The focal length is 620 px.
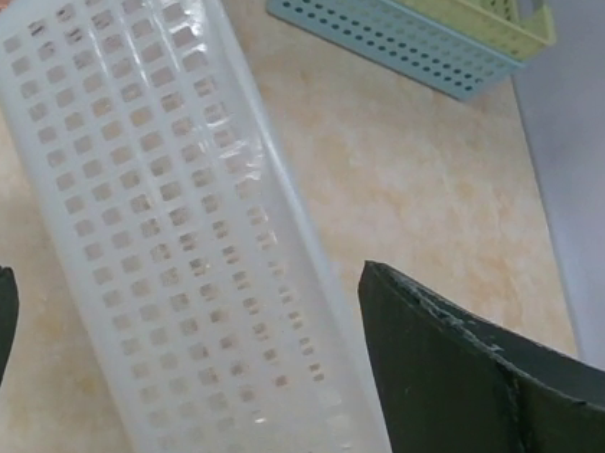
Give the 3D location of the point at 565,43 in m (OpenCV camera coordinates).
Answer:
(0.322, -0.229, 0.821)

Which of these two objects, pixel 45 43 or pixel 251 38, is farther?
pixel 251 38

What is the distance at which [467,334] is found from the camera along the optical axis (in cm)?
10.6

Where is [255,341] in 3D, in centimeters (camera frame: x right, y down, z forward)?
(-1.8, 4.2, 23.0)

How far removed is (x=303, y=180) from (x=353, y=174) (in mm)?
62

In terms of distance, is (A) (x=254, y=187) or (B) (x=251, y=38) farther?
(B) (x=251, y=38)

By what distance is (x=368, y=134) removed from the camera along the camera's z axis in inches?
26.08

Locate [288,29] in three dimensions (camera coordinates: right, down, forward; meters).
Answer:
(-0.016, -0.213, 0.669)

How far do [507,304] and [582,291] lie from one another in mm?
113

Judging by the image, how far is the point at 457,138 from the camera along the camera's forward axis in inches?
28.96

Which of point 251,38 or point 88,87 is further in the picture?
point 251,38

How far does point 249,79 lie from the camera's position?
215mm

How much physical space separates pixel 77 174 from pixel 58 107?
0.029 metres

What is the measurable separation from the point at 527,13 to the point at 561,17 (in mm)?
112

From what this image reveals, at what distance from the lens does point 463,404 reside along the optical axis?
0.099 m

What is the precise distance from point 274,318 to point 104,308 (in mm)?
73

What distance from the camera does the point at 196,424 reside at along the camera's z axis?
24.5 cm

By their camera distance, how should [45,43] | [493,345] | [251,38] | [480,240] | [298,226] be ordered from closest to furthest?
[493,345] → [298,226] → [45,43] → [251,38] → [480,240]

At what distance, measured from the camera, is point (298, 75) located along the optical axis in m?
0.648

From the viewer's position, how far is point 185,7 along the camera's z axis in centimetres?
21.8

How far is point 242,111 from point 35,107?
3.66 inches

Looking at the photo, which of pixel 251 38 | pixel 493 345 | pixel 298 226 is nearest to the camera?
pixel 493 345

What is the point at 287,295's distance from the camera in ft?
0.732
